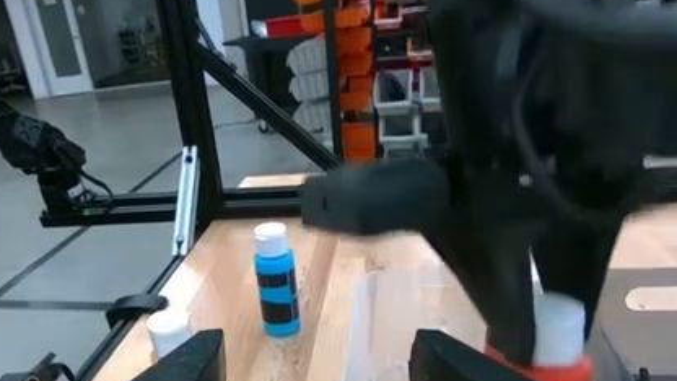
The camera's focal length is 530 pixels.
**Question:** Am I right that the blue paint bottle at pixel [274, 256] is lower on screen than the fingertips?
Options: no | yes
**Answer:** no

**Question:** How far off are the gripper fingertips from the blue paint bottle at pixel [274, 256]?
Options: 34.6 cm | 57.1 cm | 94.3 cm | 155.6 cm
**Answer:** 34.6 cm

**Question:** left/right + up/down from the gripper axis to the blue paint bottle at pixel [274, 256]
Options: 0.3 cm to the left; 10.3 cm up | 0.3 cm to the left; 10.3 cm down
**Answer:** 0.3 cm to the left; 10.3 cm down

